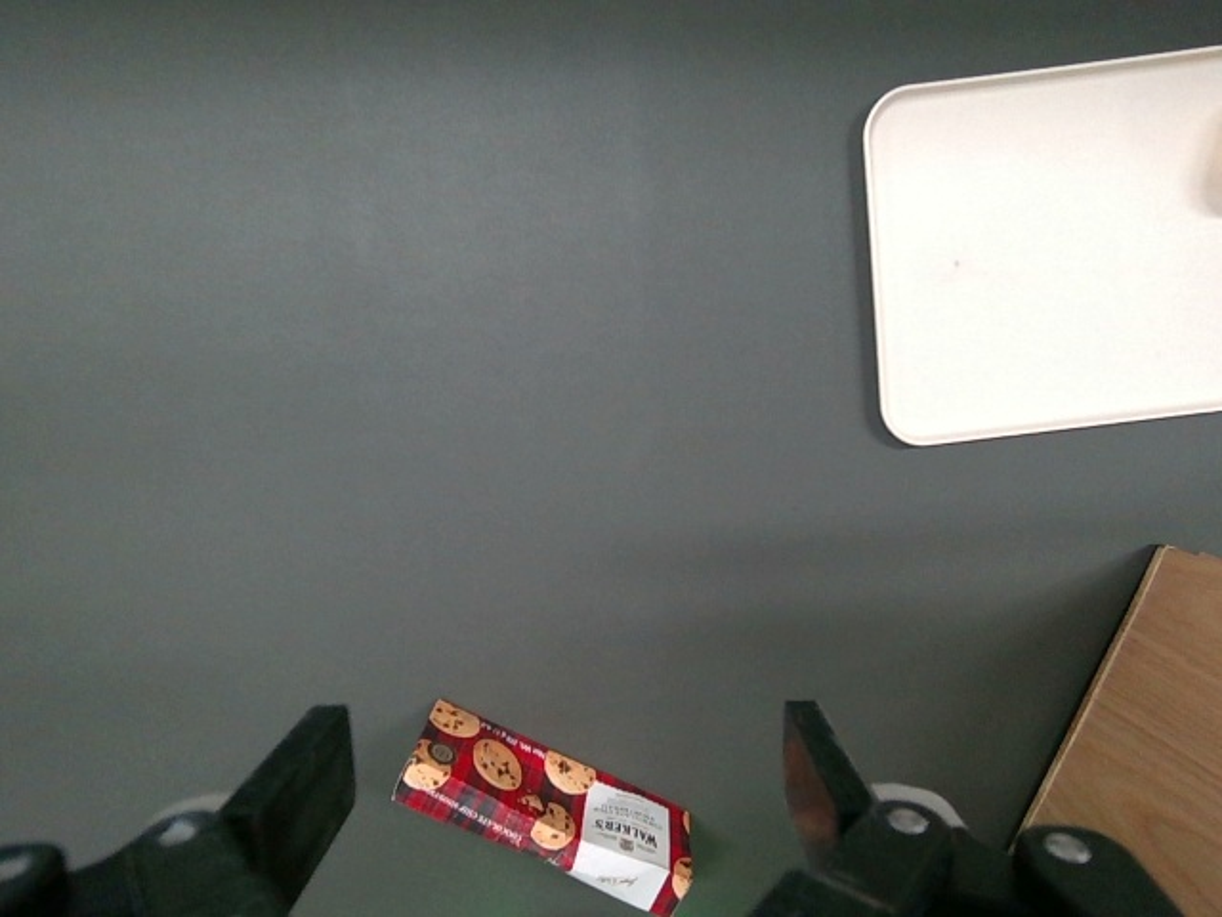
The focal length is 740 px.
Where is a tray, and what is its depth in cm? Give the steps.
Position in the image: (1032, 249)
Opposite edges: (1039, 69), (1063, 429)
Apparent size = sqrt((1063 - 1039)^2 + (429 - 69)^2) = 361 px
Physical size ≈ 27.0 cm
Distance = focal length * physical size / apparent size = 740 * 27.0 / 361 = 55.3 cm
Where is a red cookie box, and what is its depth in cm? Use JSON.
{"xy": [543, 803], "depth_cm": 58.0}
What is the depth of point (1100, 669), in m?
0.612
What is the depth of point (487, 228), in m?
0.564
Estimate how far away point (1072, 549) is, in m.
0.603
